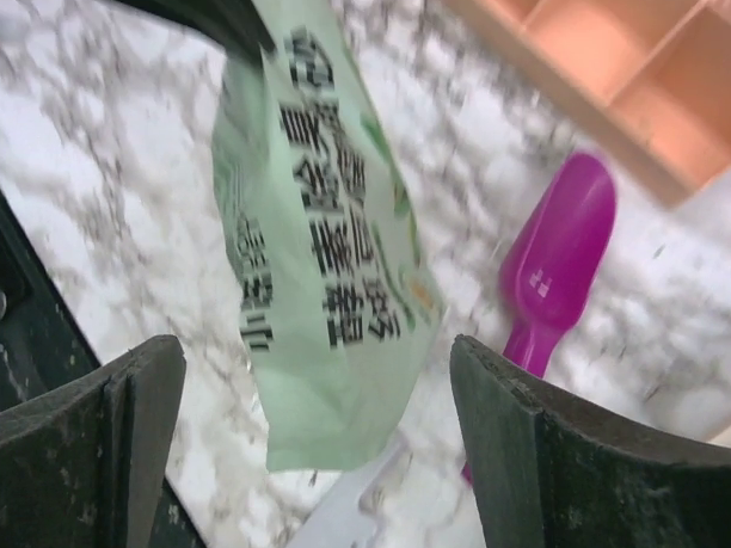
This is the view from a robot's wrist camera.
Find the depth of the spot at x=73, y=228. In camera coordinates, the spot at x=73, y=228 has a depth of 432 millimeters.
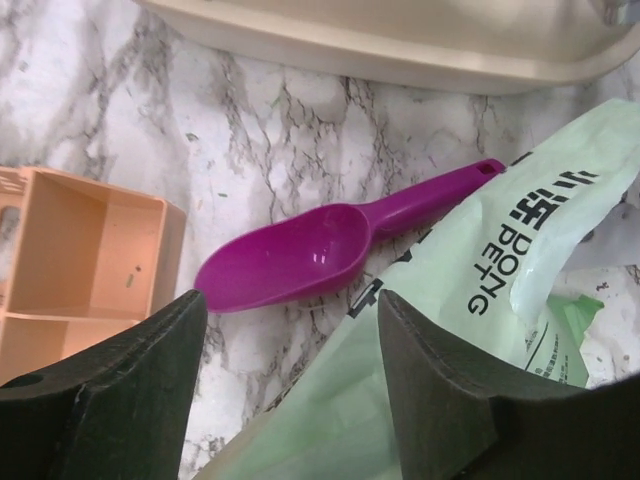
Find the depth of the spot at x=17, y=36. In camera coordinates, the spot at x=17, y=36 has a depth of 346 millimeters.
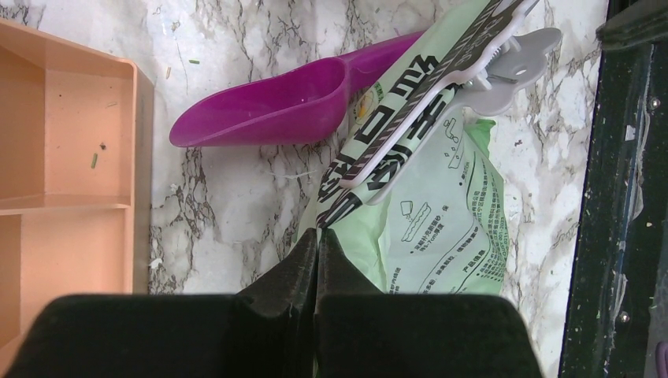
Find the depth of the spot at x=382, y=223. In camera coordinates, the spot at x=382, y=223 has a depth of 168 millimeters.
